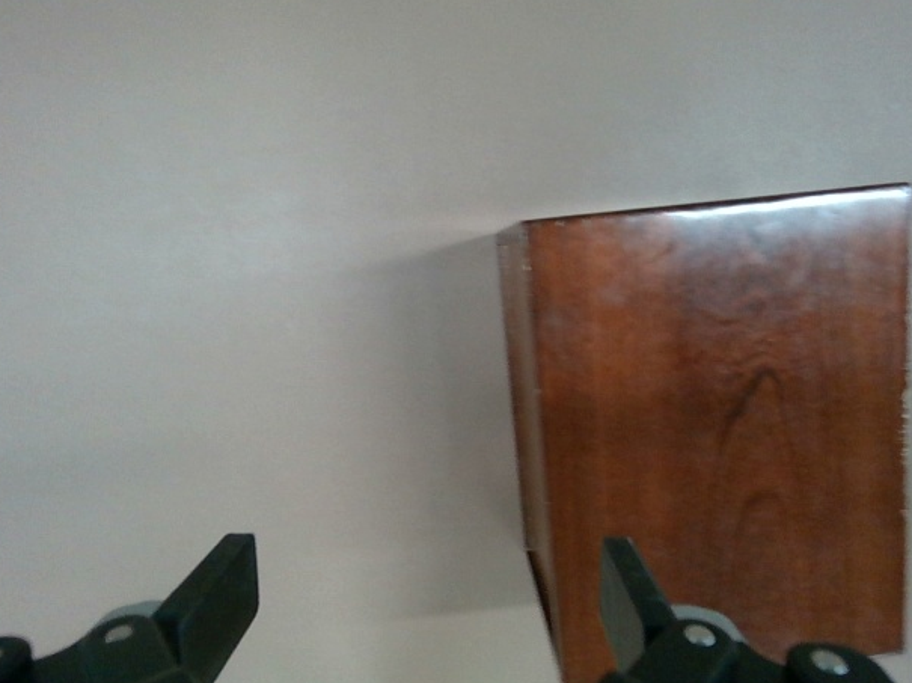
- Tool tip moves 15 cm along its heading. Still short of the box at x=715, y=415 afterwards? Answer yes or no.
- Yes
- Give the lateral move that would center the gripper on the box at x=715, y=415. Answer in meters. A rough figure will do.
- Looks like 0.18 m right.
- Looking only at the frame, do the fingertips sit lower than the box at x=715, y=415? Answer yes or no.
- Yes.
